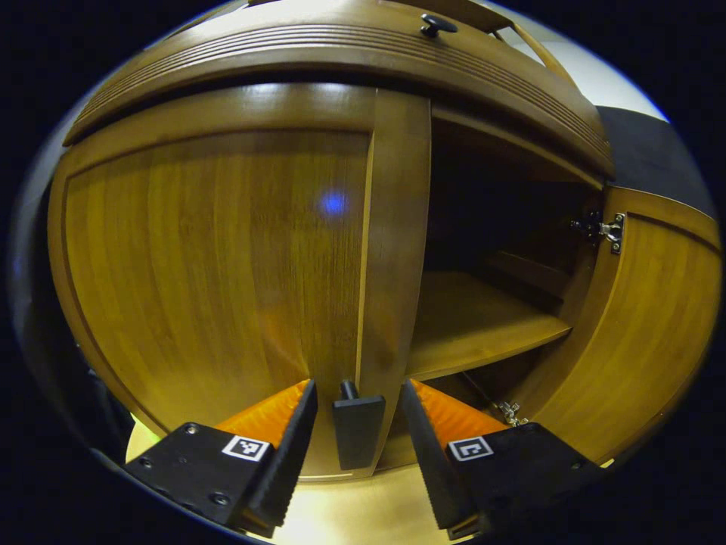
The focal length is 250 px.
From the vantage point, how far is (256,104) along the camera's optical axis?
8.1 cm

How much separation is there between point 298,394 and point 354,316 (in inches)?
2.37

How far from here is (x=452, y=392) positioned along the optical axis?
1.352 feet

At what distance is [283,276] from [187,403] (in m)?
0.140

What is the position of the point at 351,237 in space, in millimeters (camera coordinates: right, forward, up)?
(-6, 114, 19)

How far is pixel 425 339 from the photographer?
7.58 inches

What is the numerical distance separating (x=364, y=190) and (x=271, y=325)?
90 mm

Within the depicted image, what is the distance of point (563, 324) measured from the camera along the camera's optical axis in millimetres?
218

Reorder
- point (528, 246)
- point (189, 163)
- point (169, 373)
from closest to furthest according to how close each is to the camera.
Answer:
point (189, 163) < point (169, 373) < point (528, 246)

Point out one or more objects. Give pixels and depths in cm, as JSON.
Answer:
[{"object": "handle", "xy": [358, 428], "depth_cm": 10.8}]

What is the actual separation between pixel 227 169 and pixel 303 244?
0.056 metres

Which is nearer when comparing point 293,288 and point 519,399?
point 293,288

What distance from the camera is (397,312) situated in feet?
0.428

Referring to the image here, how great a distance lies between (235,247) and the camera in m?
0.101

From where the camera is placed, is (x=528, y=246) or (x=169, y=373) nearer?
(x=169, y=373)

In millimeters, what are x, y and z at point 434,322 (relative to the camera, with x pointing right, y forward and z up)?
(70, 226, -55)

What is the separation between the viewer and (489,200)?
1.161ft

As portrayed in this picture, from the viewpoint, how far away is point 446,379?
0.451 m
